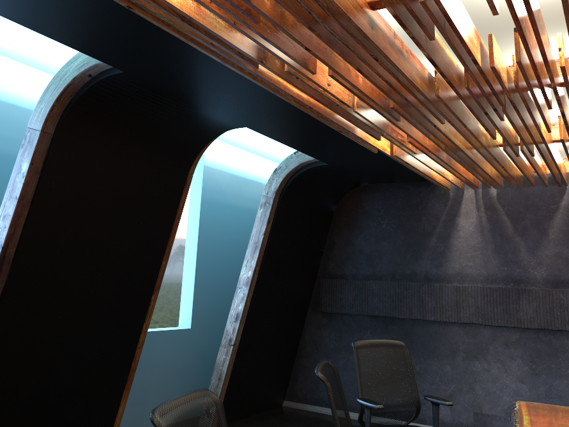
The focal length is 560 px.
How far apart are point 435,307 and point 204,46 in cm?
533

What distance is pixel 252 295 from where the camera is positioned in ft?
22.7

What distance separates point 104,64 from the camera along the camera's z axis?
3.78m

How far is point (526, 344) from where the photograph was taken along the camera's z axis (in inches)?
268

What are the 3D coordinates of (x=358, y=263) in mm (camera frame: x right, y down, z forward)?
(1021, 669, 7946)

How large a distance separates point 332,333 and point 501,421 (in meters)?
2.27

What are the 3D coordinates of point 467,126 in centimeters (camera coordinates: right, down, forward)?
(144, -68, 438)

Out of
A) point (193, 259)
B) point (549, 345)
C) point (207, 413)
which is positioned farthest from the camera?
point (193, 259)

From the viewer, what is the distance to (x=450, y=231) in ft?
24.2

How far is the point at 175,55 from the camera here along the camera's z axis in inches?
135

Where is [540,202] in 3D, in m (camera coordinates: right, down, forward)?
(3.08, -0.14, 6.87)

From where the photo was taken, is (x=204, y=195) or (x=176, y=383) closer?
(x=176, y=383)

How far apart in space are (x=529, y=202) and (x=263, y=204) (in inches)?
127

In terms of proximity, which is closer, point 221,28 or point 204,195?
point 221,28

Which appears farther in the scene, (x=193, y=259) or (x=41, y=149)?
(x=193, y=259)

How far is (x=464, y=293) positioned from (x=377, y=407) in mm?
3150

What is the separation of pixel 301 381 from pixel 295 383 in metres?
0.09

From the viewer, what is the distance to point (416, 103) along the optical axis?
3.96 m

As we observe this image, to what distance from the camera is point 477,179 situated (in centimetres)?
704

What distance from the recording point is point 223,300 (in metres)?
7.88

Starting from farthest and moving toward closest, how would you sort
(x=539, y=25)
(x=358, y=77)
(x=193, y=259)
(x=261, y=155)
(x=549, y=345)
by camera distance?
1. (x=261, y=155)
2. (x=193, y=259)
3. (x=549, y=345)
4. (x=358, y=77)
5. (x=539, y=25)

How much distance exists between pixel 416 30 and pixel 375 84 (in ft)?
2.35

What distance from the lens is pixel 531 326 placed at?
6.79 meters
